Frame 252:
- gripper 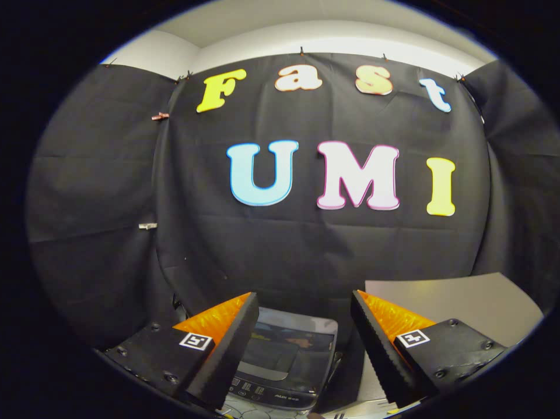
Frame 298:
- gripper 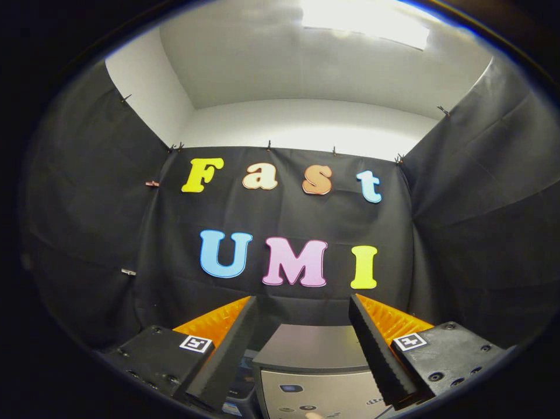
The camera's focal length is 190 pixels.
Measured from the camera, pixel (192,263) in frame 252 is 36.6 inches away.
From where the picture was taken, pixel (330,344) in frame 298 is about 14.5 inches away.
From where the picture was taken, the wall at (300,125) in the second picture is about 67.3 inches away.
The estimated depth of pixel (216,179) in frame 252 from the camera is 33.8 inches.
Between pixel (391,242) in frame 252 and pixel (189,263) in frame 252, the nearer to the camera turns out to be pixel (391,242) in frame 252.
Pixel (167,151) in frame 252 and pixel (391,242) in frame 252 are 50.5 inches apart.
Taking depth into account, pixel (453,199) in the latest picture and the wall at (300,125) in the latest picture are 60.3 inches apart.
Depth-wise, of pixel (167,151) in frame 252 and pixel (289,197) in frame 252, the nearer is pixel (289,197) in frame 252.
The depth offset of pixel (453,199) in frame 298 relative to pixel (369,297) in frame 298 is -8.9 inches.
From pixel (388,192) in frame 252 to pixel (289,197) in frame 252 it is 16.3 inches.
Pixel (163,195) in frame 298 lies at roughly 48.3 inches from the camera.
